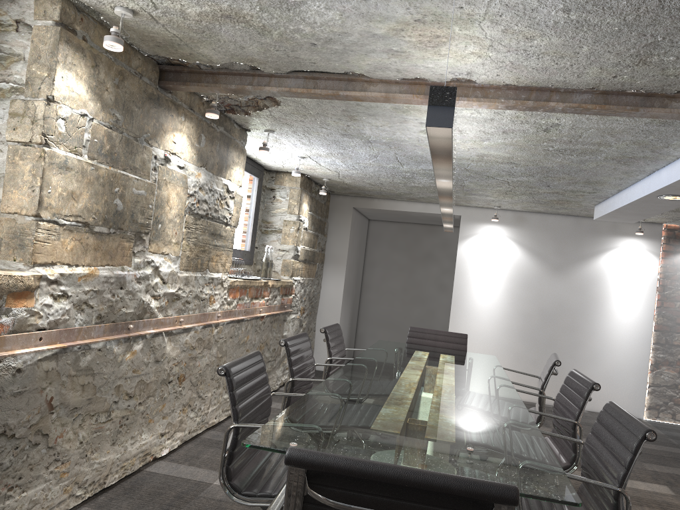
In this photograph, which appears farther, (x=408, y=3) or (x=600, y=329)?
(x=600, y=329)

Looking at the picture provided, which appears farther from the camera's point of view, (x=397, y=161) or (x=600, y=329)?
(x=600, y=329)

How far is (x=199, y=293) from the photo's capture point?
3730mm

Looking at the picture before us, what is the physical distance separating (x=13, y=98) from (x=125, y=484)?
6.37ft

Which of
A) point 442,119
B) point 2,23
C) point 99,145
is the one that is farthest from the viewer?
point 99,145

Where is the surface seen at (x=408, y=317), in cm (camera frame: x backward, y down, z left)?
(-831, 89, -97)

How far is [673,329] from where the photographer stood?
584cm

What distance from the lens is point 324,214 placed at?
692 cm

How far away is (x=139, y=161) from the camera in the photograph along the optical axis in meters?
2.90

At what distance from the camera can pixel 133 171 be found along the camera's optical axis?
113 inches

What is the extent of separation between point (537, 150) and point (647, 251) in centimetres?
344

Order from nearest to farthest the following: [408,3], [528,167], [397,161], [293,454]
1. [293,454]
2. [408,3]
3. [528,167]
4. [397,161]

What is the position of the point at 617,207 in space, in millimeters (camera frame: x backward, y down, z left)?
(-4950, -399, -2336)

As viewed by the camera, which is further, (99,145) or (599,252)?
(599,252)

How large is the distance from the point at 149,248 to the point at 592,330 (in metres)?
5.23

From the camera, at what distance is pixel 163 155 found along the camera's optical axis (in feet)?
10.2

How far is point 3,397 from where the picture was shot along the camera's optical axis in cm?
216

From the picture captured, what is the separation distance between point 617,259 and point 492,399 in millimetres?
4552

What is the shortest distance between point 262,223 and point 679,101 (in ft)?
13.3

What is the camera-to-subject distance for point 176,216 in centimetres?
334

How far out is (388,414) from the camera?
2.18 m

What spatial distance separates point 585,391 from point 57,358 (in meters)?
2.37

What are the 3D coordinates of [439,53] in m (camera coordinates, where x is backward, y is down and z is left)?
(-2.42, -0.83, -0.41)
